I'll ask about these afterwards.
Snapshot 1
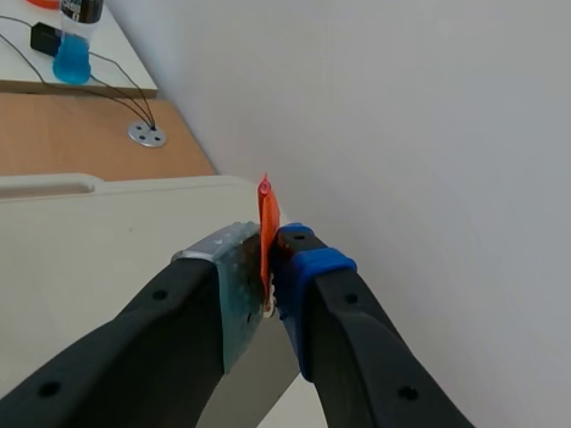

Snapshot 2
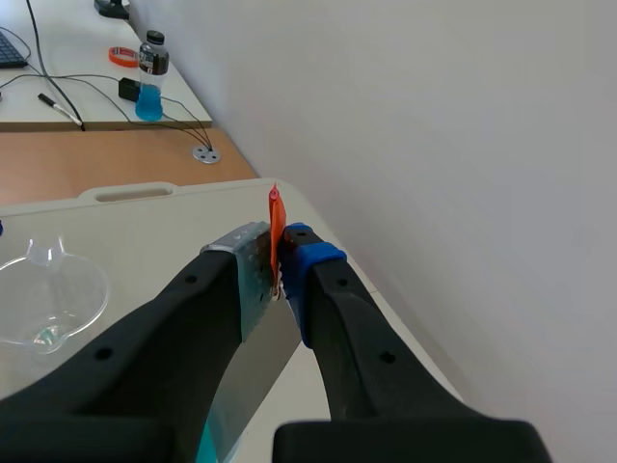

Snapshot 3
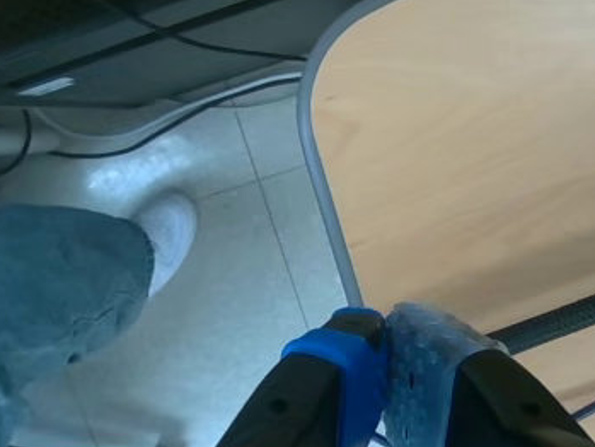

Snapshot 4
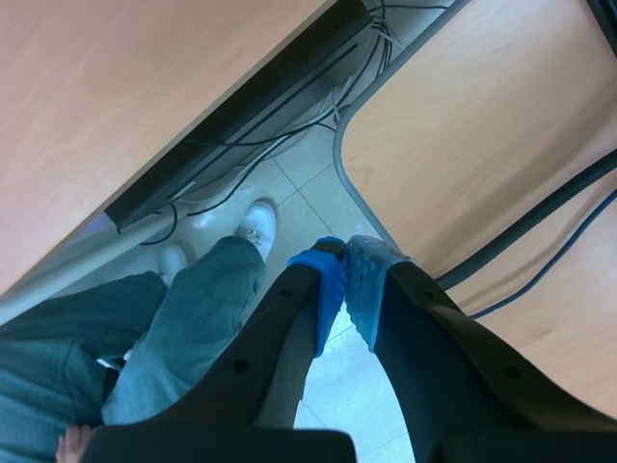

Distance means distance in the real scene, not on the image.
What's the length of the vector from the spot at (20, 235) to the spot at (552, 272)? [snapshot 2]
664mm
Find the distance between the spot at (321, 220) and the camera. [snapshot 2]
637mm
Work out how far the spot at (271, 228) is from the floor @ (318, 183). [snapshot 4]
191mm
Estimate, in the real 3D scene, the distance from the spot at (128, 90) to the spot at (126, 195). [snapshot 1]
587mm
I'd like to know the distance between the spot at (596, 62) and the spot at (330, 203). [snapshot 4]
838mm
